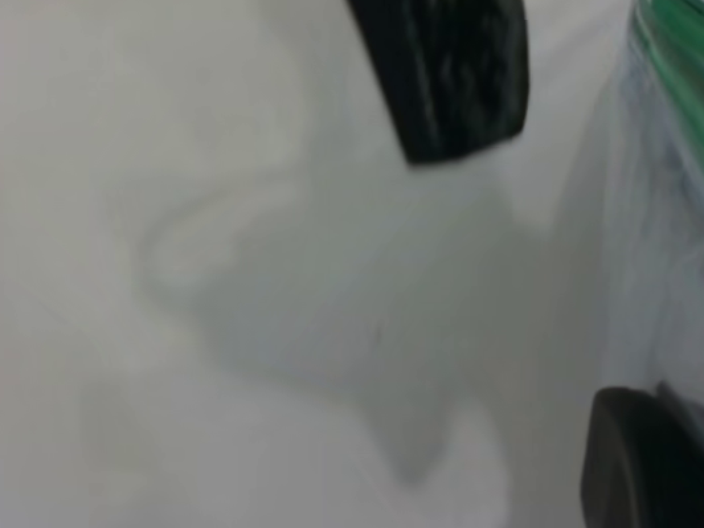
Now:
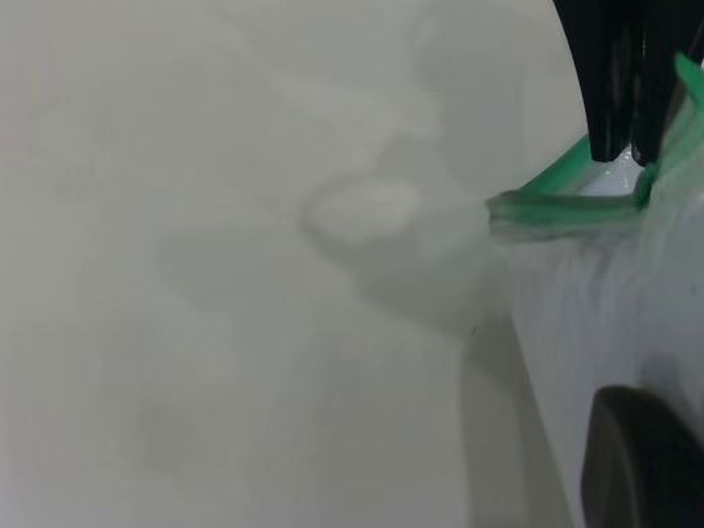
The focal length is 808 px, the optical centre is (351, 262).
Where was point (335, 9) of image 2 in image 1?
out of view
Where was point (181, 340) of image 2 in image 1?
[55, 403]
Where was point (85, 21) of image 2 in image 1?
out of view
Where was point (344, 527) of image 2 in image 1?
out of view
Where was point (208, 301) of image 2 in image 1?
[79, 350]
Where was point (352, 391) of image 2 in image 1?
[260, 428]
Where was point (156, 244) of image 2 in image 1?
[9, 291]
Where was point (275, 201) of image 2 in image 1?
[140, 216]
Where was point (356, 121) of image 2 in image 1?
[219, 103]
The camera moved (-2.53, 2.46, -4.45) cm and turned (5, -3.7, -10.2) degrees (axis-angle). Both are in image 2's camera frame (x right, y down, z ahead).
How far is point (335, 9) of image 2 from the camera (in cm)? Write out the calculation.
In image 1: out of view, so can't triangulate
Depth by eye ≈ 43.2 cm
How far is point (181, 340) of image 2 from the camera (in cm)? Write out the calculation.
In image 1: (55, 403)
Lens distortion: small
With the camera's turn undone = (55, 403) rotated by (-5, 3.7, 10.2) degrees = (82, 422)
Parallax in x = 82 - 181 = -99 px
Pixels from centre = 82 - 351 = -269 px
Depth = (focal length × move right - pixels from centre × move ahead) / parallax = (808 × (-2.53) - (-269) × (-4.45)) / (-99) = (-2044.24 - 1197.05) / (-99) = -3241.29 / (-99) = 32.7 cm
